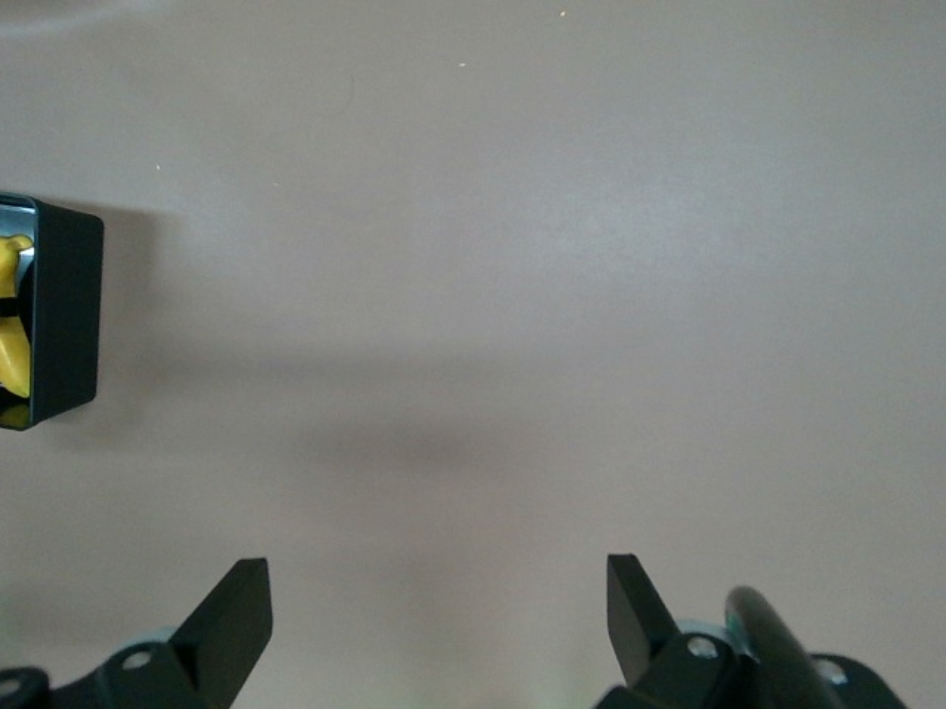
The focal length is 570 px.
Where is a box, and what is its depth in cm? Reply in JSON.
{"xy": [67, 310], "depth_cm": 61.1}
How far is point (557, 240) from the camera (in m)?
0.614
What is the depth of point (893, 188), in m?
0.574
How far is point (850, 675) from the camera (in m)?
0.095
